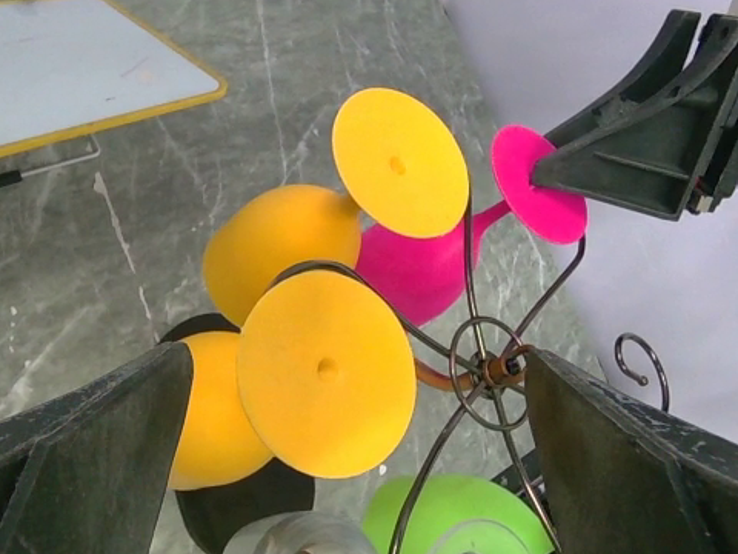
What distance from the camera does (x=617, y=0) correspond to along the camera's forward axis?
798 mm

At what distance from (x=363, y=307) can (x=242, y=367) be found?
5.5 cm

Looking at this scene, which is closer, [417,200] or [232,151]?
[417,200]

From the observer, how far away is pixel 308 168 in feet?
2.252

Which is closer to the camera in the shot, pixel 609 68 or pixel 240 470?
pixel 240 470

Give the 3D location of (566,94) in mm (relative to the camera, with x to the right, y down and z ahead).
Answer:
(288, -266, 880)

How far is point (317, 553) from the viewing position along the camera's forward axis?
28.5cm

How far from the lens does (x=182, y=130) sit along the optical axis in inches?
23.91

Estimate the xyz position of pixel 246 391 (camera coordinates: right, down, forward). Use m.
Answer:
(-0.041, 0.038, 0.201)

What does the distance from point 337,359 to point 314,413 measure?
0.022m

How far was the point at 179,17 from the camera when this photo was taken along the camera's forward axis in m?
0.650

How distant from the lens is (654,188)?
33.2 cm

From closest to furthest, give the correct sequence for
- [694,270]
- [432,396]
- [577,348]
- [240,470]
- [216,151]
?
[240,470], [216,151], [432,396], [694,270], [577,348]

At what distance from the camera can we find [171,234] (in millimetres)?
564

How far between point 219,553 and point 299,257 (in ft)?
0.978

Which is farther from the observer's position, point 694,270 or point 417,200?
point 694,270

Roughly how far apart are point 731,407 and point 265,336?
0.808 m

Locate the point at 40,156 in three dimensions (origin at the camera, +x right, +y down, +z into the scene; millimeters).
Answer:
(-286, -105, 516)

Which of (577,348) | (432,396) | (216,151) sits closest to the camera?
(216,151)

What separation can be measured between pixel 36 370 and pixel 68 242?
0.365 feet

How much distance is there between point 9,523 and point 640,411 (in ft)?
0.316

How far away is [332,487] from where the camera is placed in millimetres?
576

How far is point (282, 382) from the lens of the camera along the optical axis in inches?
8.22
